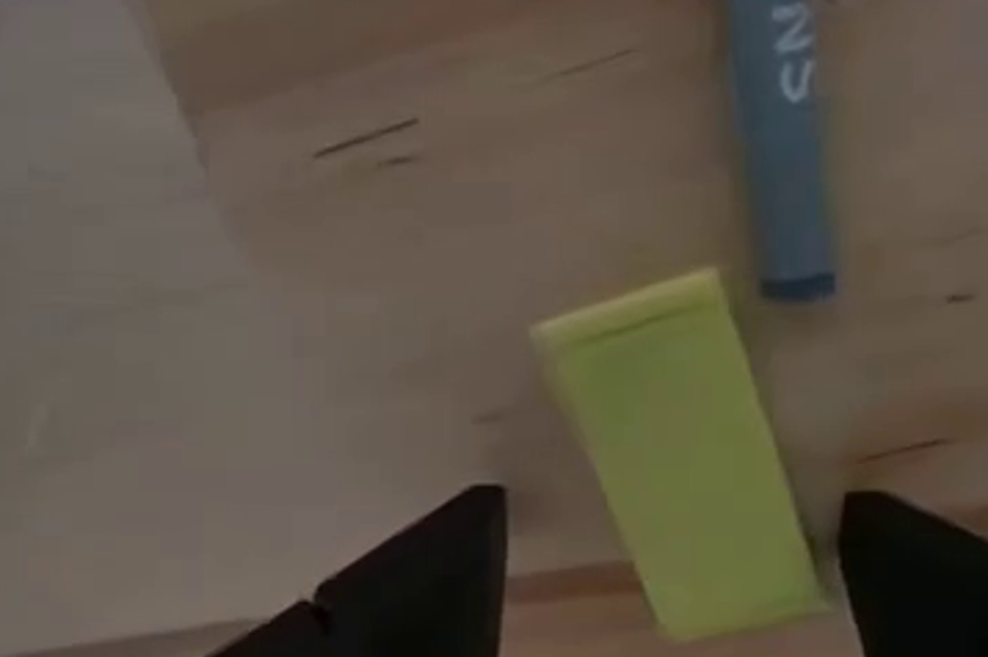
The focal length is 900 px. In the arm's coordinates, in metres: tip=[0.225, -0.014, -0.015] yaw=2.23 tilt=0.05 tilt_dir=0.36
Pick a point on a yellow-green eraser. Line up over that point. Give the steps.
Yellow-green eraser: at (680, 448)
Going straight down, the gripper lands at: (690, 534)
Error right in the picture: about -0.002 m
Error up in the picture: about 0.014 m
Picture right, in the arm's axes = (cos(yaw), sin(yaw)) = (cos(2.23), sin(2.23)) = (-0.612, 0.790)
Picture up, in the arm's axes = (-sin(yaw), cos(yaw)) = (-0.790, -0.612)
Move = error right * picture right + error up * picture up = -0.002 * (-0.612, 0.790) + 0.014 * (-0.790, -0.612) = (-0.010, -0.010) m
New position = tip + move = (0.225, -0.014) + (-0.010, -0.010) = (0.215, -0.024) m
Distance to move = sqrt((-0.010)^2 + (-0.010)^2) = 0.014 m
Lined up to begin with (within 0.02 m)? 0.014 < 0.02, so yes
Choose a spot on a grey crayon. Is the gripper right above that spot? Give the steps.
Grey crayon: at (776, 78)
Going straight down, the gripper lands at: (690, 534)
Error right in the picture: about 0.006 m
Error up in the picture: about 0.054 m
Picture right, in the arm's axes = (cos(yaw), sin(yaw)) = (cos(2.23), sin(2.23)) = (-0.612, 0.790)
Picture up, in the arm's axes = (-sin(yaw), cos(yaw)) = (-0.790, -0.612)
Move = error right * picture right + error up * picture up = 0.006 * (-0.612, 0.790) + 0.054 * (-0.790, -0.612) = (-0.046, -0.028) m
New position = tip + move = (0.225, -0.014) + (-0.046, -0.028) = (0.179, -0.042) m
Distance to move = sqrt((-0.046)^2 + (-0.028)^2) = 0.054 m
Lined up (within 0.02 m)? 0.054 >= 0.02, so no
